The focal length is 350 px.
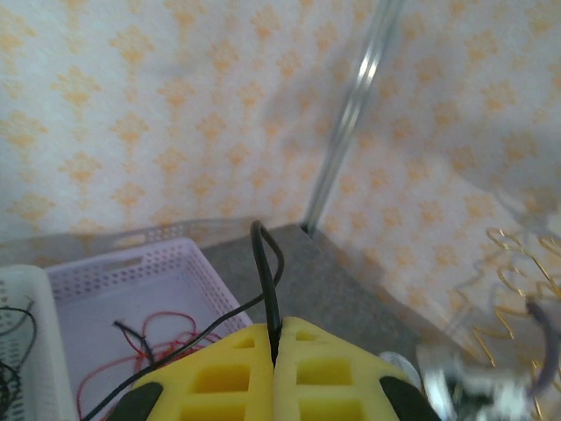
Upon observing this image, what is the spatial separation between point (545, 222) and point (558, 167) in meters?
0.091

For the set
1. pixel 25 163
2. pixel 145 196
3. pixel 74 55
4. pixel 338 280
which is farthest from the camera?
pixel 338 280

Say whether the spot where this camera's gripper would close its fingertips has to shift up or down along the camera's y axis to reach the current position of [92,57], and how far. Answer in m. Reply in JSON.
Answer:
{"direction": "up", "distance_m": 0.238}

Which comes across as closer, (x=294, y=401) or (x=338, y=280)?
(x=294, y=401)

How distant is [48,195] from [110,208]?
0.099 metres

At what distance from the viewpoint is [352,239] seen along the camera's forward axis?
2.906 feet

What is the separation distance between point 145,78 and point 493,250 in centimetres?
66.1

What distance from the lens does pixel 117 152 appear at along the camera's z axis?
1.793ft

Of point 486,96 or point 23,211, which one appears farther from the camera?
point 486,96

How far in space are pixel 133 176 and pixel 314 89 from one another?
0.399 m

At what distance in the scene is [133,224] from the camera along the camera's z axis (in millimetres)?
643

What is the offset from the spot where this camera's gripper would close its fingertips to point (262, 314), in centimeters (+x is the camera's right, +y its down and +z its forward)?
(-2.8, 16.3, 56.9)

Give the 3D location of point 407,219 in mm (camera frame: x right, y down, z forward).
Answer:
(288, 18, 756)

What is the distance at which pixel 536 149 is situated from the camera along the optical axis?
55.3cm

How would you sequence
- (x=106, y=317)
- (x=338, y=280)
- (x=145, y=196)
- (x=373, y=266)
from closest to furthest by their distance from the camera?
(x=106, y=317) < (x=145, y=196) < (x=338, y=280) < (x=373, y=266)

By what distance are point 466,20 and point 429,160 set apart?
251 mm

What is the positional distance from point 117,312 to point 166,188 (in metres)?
0.233

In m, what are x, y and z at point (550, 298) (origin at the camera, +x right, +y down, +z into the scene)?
(0.454, 0.145, 0.566)

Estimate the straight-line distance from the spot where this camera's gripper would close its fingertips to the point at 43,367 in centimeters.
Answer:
46.4

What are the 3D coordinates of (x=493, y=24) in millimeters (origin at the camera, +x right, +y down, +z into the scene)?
(361, -309, 566)

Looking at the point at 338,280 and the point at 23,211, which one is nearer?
the point at 23,211

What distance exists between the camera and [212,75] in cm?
56.7

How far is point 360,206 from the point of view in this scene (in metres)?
0.846

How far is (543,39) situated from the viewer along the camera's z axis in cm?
52.3

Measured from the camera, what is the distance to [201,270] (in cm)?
63.7

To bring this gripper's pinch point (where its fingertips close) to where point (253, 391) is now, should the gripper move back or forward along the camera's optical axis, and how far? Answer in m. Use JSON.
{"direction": "back", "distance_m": 0.034}

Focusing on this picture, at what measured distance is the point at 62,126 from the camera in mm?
477
